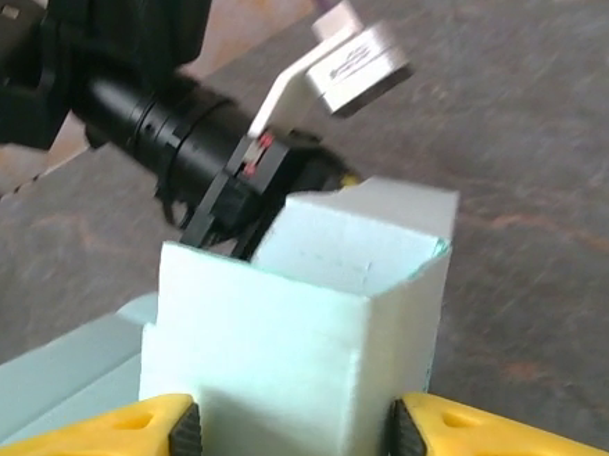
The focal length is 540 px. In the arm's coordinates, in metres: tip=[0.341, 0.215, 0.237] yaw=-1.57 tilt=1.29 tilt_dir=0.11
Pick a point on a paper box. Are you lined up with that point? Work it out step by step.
Paper box: at (303, 344)
Where the gripper would land if it went straight down: (296, 418)
Error right in the image ≈ 0.008 m
Error up in the image ≈ 0.003 m
Image right, in the arm's axes = (cos(yaw), sin(yaw)) = (cos(-1.57), sin(-1.57)) = (0.001, -1.000)
Image up, in the arm's axes = (-sin(yaw), cos(yaw)) = (1.000, 0.001)
Move = error right × image right + error up × image up = 0.008 × (0.001, -1.000) + 0.003 × (1.000, 0.001) = (0.003, -0.008) m
Target = tip + move = (0.341, 0.215) + (0.003, -0.008) = (0.344, 0.207) m
Distance to move = √(0.003² + (-0.008)²) = 0.009 m
Lined up (within 0.02 m)? 0.009 < 0.02, so yes
